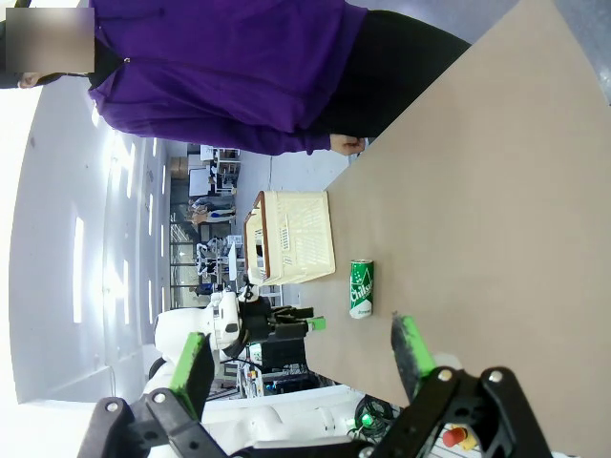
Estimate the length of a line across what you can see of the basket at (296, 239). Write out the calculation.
Actual span ≈ 23.5 cm
Edges: (282, 192), (293, 284)
Span in pixels = √((293 − 282)² + (284 − 192)²) = 93 px
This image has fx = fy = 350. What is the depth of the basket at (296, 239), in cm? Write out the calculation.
Distance from the camera = focal length × actual span ÷ span in pixels = 350 × 23.5 ÷ 93 = 88.4 cm
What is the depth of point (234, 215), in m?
4.968
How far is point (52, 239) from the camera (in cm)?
244.4
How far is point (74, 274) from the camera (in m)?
2.790
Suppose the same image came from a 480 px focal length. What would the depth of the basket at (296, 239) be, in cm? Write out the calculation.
Distance from the camera = focal length × actual span ÷ span in pixels = 480 × 23.5 ÷ 93 = 121.3 cm
